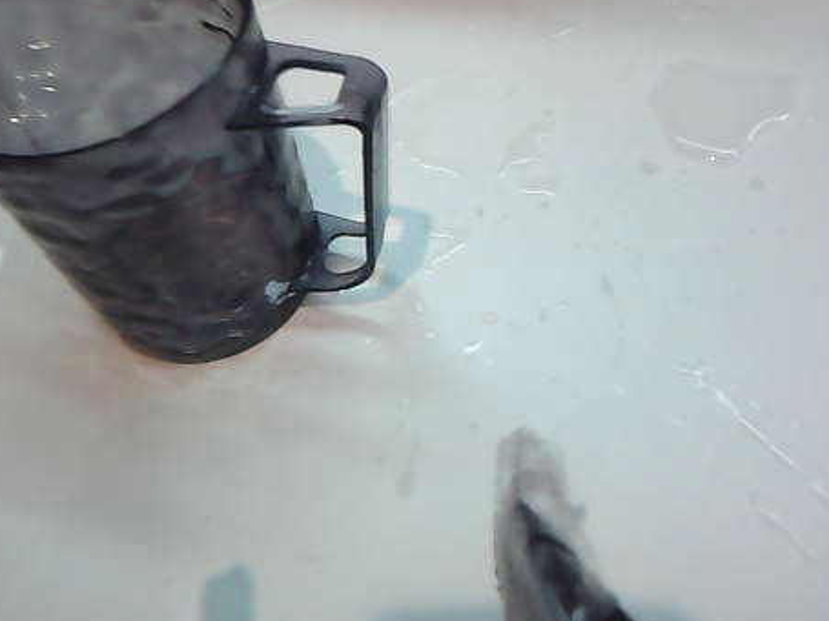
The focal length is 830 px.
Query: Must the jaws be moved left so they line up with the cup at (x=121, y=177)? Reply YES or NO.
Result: YES.
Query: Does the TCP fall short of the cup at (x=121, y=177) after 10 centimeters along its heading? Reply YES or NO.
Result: NO.
